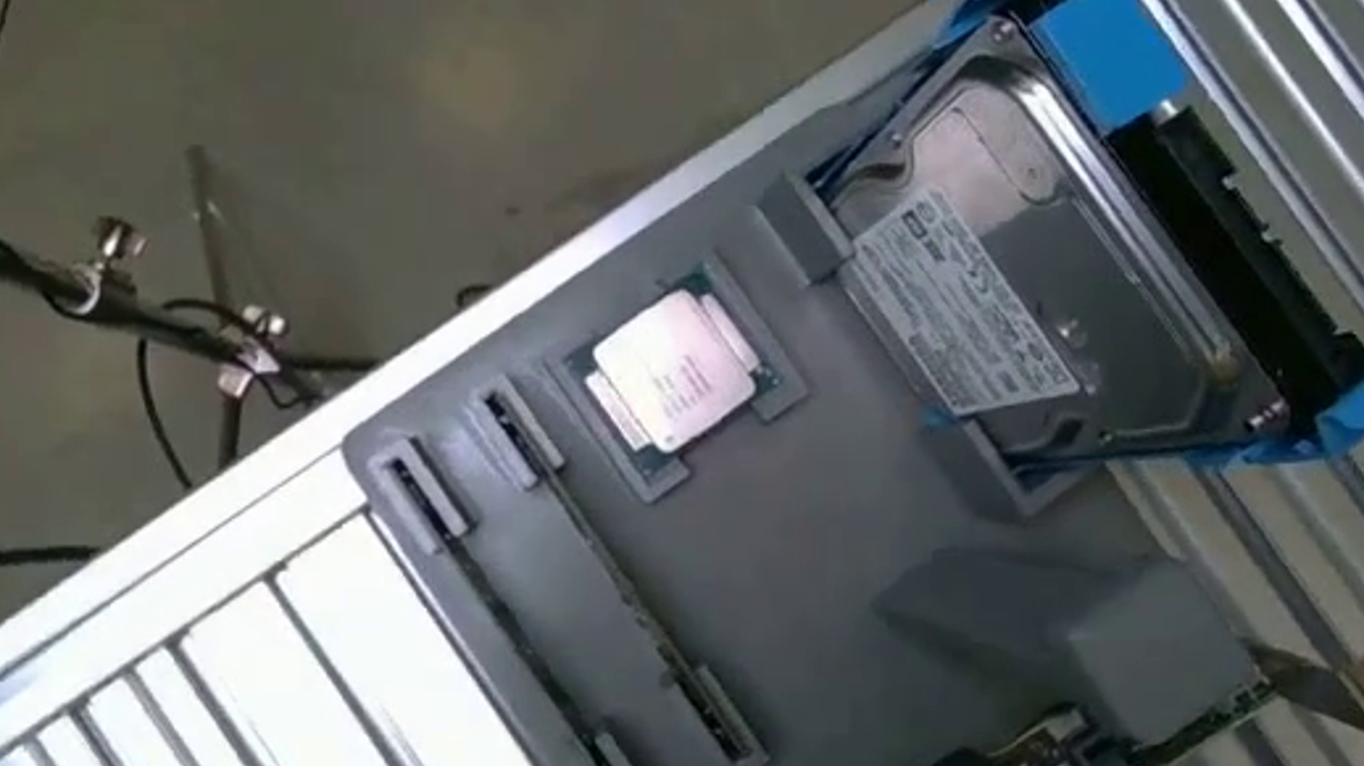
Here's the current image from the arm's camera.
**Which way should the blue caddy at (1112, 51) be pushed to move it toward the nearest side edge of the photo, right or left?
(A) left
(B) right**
B

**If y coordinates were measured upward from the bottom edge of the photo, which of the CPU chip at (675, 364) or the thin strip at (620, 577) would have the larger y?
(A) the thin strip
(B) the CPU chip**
B

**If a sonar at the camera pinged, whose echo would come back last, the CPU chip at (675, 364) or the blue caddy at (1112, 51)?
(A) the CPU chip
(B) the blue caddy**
A

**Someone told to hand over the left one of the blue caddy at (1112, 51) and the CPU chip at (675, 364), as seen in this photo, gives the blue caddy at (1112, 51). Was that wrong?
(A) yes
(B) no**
A

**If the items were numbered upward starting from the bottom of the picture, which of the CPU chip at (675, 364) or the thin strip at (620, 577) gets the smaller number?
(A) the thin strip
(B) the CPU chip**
A

